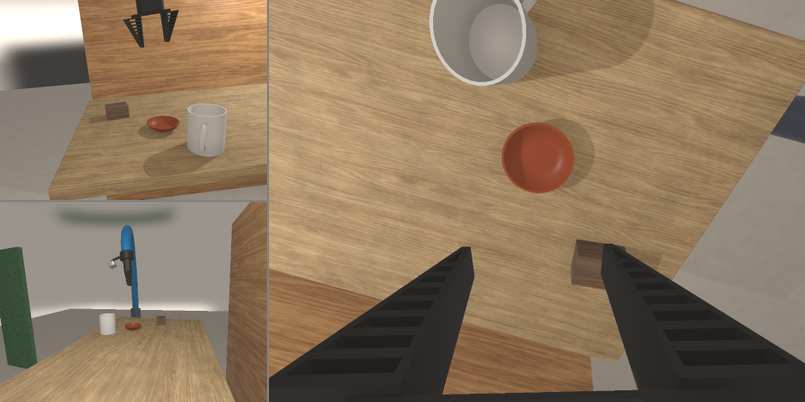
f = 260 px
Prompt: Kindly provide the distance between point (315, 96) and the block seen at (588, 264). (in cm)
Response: 43.0 cm

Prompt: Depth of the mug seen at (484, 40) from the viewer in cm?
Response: 28.8 cm

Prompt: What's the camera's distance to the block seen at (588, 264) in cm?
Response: 36.1 cm

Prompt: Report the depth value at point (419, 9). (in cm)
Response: 28.6 cm

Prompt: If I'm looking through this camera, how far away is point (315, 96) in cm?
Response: 33.9 cm

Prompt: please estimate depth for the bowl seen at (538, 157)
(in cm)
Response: 34.1 cm

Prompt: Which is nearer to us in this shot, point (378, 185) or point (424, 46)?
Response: point (424, 46)

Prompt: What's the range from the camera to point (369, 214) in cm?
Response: 41.2 cm

